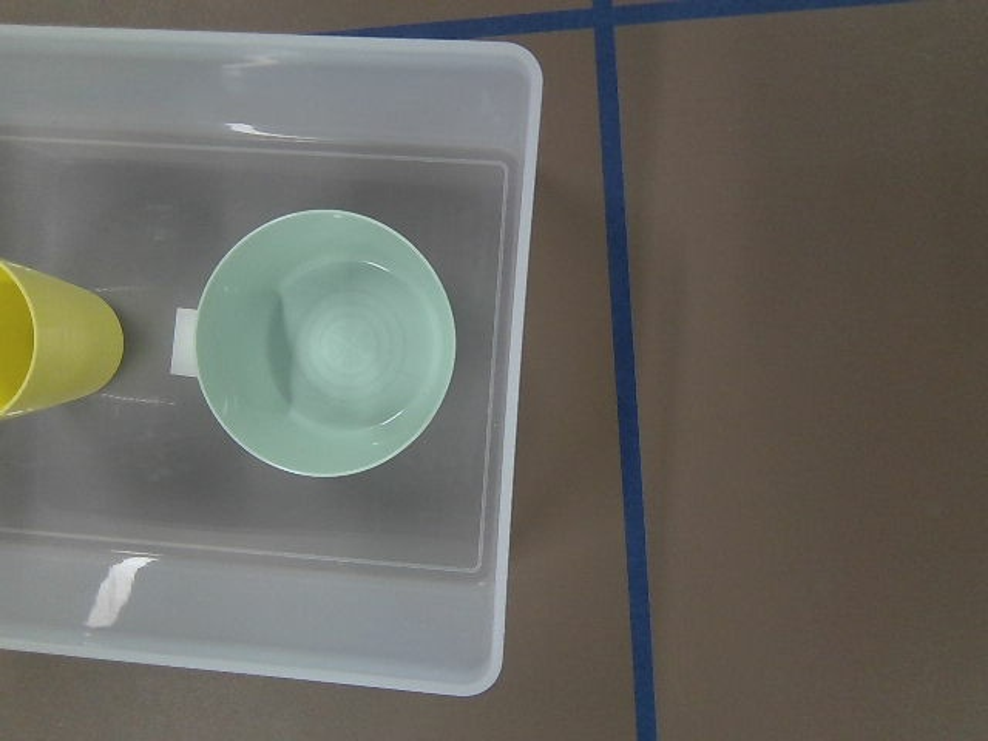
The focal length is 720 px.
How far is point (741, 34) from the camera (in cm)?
35.5
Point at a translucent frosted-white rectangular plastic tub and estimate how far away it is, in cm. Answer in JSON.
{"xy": [482, 386], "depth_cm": 36.5}
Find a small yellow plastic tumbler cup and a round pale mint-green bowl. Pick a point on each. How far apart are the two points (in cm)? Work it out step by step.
Small yellow plastic tumbler cup: pixel (47, 354), depth ~ 30.9 cm
Round pale mint-green bowl: pixel (328, 345), depth ~ 36.8 cm
Difference in the image plane ~ 10.8 cm
Depth difference = 36.8 - 30.9 = 5.9 cm
Total distance = sqrt(difference in the image plane**2 + depth difference**2) = sqrt(10.8**2 + 5.9**2) = 12.3 cm
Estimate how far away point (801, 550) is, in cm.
35.5
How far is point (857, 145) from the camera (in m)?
0.352
